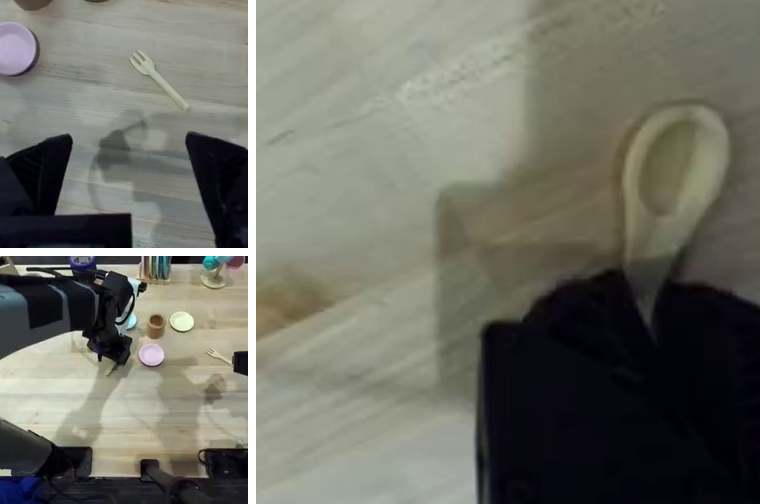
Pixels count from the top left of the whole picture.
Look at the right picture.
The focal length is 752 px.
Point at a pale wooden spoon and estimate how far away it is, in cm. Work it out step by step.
Position in the image: (668, 178)
Opposite edges: (620, 252), (708, 105)
Size in the image = √((708 - 620)² + (252 - 105)²) = 171 px
Real size ≈ 4.6 cm
Depth = focal length · real size / size in the image = 752 · 4.6 / 171 = 20.2 cm
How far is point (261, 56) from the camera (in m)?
0.18
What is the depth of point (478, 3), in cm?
17.4
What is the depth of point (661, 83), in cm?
18.4
